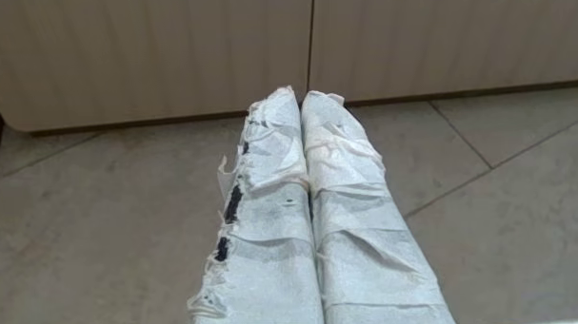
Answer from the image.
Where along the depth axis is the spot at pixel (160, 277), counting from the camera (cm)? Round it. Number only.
77
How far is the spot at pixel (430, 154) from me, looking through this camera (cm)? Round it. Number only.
89
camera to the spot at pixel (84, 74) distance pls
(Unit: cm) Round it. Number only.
76
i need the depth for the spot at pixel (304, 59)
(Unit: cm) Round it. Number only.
79
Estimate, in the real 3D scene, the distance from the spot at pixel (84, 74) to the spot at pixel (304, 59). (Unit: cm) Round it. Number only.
28
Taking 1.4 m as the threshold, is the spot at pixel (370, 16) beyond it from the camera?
no
